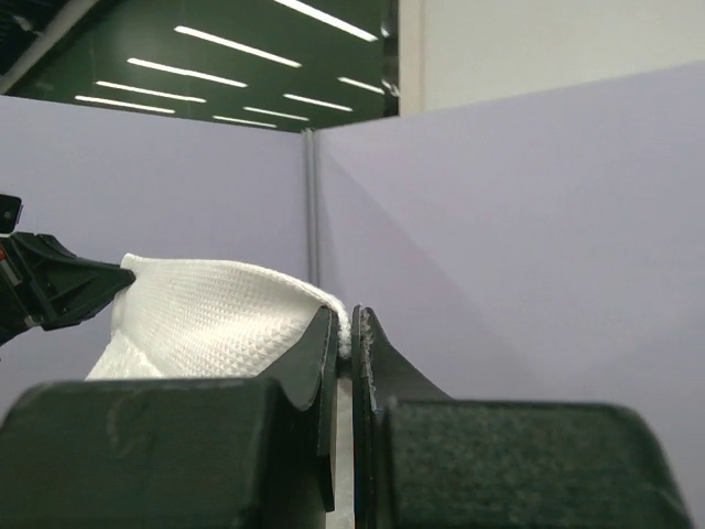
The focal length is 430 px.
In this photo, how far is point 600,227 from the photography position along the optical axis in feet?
2.372

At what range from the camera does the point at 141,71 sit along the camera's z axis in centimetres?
382.4

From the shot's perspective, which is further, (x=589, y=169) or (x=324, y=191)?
(x=324, y=191)

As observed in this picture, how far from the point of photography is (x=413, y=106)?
1.129 meters

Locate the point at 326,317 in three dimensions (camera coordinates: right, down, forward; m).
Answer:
(-0.008, 0.016, 0.128)

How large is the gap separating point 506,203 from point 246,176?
0.608 meters

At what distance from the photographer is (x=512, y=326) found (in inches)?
33.13

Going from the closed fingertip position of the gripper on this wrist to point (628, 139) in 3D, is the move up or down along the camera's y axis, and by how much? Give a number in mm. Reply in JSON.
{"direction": "up", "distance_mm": 218}

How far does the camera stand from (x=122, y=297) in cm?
41.7

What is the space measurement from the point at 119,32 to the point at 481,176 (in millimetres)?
4205

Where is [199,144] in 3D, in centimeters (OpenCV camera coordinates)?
(-34.5, -26.6, 96.2)

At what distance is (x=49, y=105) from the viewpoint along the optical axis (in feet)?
2.455

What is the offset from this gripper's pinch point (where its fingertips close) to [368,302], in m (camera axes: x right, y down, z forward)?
(0.039, 0.080, 0.949)

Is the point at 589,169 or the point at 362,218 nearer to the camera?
the point at 589,169

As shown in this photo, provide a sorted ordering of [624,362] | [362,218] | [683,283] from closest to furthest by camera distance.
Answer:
[683,283], [624,362], [362,218]

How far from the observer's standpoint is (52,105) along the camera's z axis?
0.751 metres

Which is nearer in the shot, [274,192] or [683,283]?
[683,283]

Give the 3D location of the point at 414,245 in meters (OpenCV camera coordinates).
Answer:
(0.138, -0.043, 0.986)

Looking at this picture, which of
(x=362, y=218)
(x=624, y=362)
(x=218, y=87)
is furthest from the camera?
(x=218, y=87)

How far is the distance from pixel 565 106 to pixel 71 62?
4.762 metres

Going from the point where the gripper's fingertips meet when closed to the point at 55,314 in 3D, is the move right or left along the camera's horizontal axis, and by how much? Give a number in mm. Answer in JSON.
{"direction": "left", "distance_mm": 285}

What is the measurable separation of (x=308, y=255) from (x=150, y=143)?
0.495m

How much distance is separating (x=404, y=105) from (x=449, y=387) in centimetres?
72.6

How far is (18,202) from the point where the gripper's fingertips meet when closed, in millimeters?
473

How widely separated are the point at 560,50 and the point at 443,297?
1.852 ft

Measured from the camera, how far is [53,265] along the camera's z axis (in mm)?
419

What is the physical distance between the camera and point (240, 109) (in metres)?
3.719
